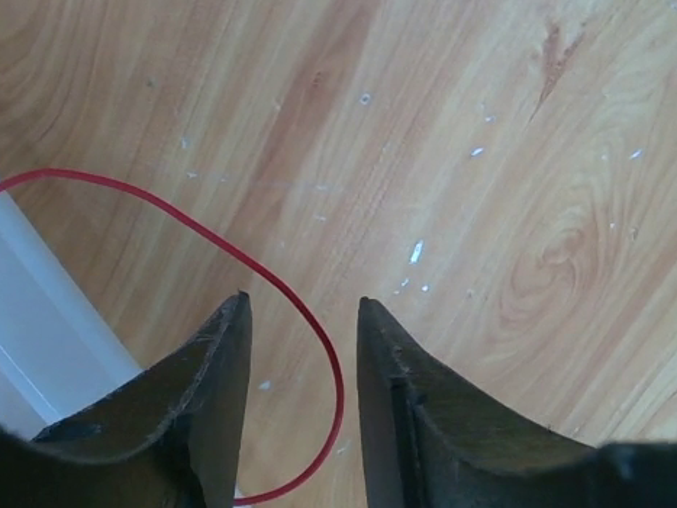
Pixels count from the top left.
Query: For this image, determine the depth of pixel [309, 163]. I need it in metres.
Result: Maybe 0.196 metres.
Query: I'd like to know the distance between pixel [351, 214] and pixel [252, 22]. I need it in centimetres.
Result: About 6.6 centimetres.
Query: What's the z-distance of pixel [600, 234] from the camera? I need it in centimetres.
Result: 21.9 centimetres or so.
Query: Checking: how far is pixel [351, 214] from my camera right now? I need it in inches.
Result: It's roughly 8.0 inches from the lens.
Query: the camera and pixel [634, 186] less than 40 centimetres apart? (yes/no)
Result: Yes.
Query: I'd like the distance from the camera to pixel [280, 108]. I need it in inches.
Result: It's roughly 7.4 inches from the lens.
